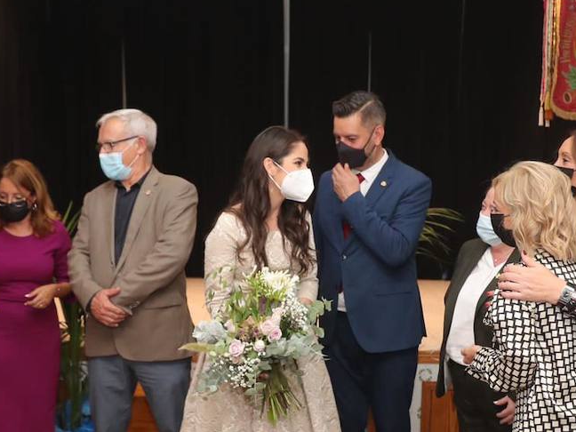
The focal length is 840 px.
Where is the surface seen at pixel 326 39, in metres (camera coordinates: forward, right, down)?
(9.06, 0.41, -1.85)

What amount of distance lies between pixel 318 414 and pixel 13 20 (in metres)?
6.07

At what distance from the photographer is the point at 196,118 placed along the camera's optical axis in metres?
9.16

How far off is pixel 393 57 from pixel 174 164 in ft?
8.51

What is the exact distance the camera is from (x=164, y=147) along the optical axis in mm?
9137

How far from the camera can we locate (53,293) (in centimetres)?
330

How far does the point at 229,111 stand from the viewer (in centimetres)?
915

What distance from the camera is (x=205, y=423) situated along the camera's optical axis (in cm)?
261

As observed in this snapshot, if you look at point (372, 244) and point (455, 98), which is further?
point (455, 98)

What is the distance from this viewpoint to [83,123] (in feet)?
30.1

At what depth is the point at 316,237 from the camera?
10.00ft

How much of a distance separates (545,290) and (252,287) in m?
0.90

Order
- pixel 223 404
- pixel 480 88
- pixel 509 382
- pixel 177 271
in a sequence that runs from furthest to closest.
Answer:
pixel 480 88 > pixel 177 271 > pixel 223 404 > pixel 509 382

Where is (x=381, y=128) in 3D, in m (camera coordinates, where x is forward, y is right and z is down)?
(2.92, 0.32, -0.30)

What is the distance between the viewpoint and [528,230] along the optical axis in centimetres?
202

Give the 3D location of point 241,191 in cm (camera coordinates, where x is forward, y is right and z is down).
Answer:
(279, -15, -8)

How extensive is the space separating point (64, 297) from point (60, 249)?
1.09 ft

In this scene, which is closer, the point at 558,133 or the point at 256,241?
the point at 256,241

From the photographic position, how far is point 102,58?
360 inches

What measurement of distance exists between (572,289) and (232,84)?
24.6ft

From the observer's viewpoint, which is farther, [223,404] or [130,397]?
[130,397]

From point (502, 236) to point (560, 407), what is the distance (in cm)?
56

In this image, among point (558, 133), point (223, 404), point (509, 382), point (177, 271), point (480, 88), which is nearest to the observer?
point (509, 382)
